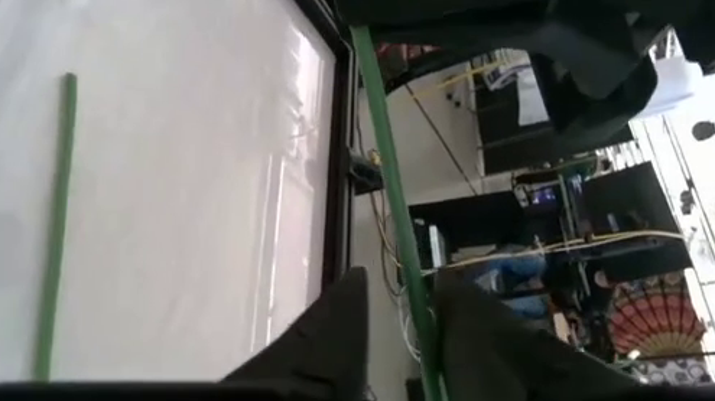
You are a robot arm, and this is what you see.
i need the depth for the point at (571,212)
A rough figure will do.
Roughly 287 centimetres.
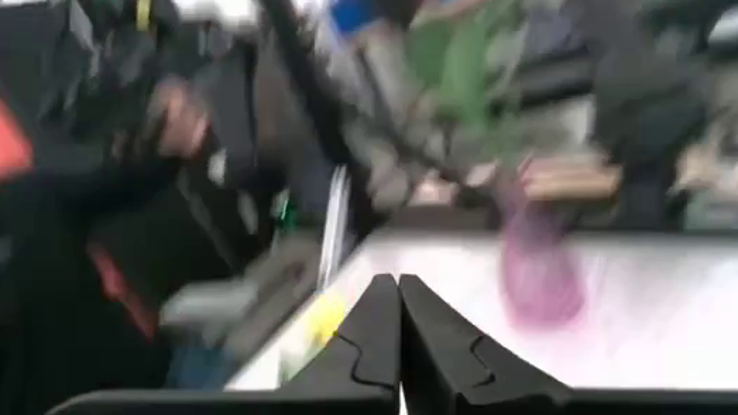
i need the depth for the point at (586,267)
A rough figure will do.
Roughly 48 centimetres.
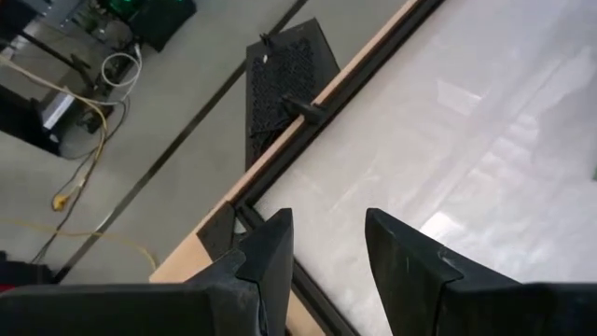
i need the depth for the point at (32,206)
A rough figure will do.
Roughly 219 centimetres.
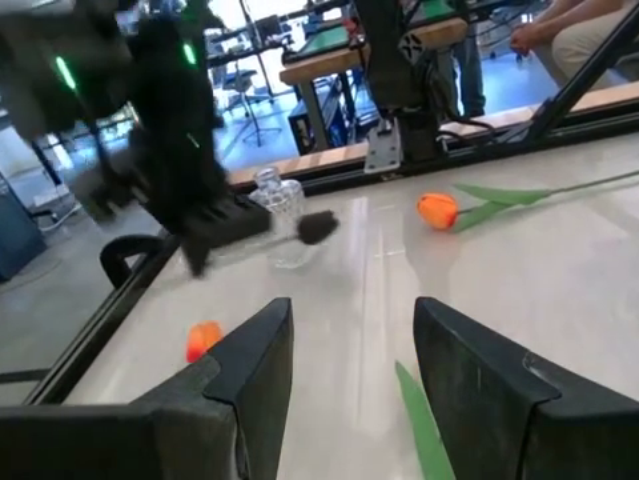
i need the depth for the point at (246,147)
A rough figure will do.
Roughly 405 centimetres.
